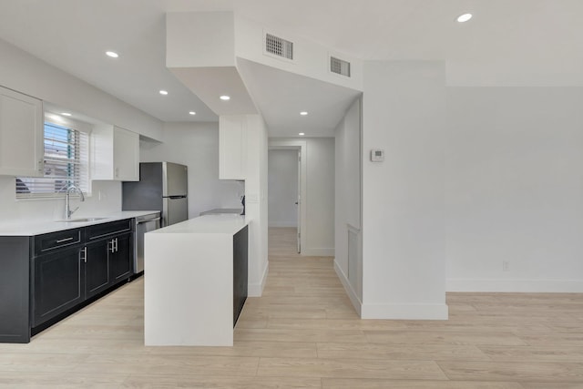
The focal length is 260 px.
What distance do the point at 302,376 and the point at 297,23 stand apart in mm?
2593

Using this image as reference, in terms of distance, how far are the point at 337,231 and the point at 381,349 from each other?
6.81 feet

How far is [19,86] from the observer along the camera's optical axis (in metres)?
2.42

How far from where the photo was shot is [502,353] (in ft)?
6.75

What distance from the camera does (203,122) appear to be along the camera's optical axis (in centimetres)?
500

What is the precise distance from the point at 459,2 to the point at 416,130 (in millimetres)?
1078

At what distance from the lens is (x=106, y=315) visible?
105 inches

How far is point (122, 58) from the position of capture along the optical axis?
252 cm

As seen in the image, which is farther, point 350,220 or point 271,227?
point 271,227

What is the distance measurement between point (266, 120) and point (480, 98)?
9.06 feet

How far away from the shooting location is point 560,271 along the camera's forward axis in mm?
3207

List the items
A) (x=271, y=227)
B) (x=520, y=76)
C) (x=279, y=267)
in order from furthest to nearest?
1. (x=271, y=227)
2. (x=279, y=267)
3. (x=520, y=76)

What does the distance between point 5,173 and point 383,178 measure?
3521 millimetres

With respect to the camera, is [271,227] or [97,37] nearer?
[97,37]

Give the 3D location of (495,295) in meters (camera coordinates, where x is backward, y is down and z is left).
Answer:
(-3.14, 1.23, -2.47)

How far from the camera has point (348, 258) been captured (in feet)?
11.0

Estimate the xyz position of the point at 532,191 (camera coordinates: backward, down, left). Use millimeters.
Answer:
(-3211, -34, -2991)

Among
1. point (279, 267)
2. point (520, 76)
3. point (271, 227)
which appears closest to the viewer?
point (520, 76)

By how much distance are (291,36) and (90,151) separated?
10.9ft

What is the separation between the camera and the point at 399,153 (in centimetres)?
262

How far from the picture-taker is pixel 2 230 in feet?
7.68

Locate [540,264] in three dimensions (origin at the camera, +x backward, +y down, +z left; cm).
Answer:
(-321, 87, -309)
